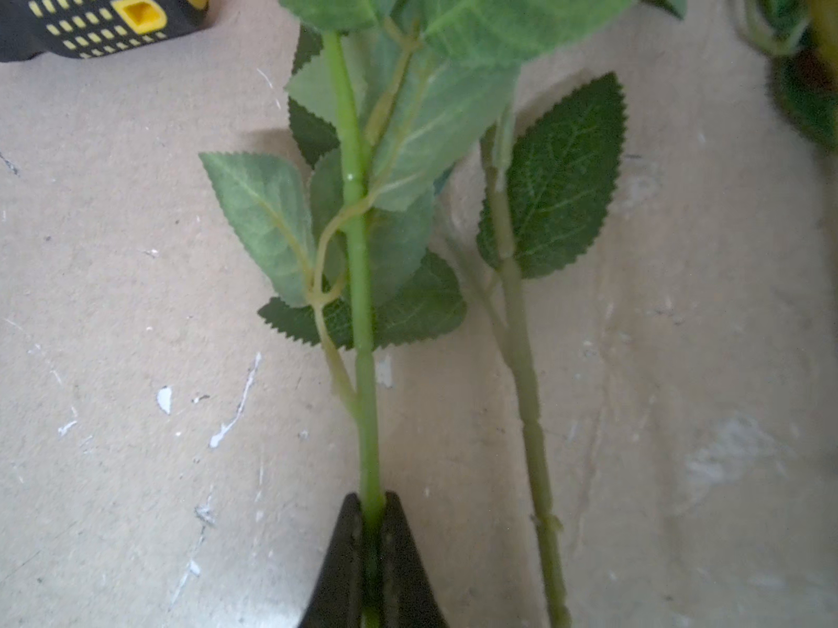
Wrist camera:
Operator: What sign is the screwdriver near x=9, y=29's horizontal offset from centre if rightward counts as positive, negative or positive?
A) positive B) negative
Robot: B)
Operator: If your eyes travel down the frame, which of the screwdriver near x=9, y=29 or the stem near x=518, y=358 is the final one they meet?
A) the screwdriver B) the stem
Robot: B)
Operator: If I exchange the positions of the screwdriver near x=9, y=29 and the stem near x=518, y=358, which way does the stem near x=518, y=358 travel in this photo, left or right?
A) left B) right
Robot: A)
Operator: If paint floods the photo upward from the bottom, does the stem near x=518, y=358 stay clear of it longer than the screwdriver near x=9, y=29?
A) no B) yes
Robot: A)
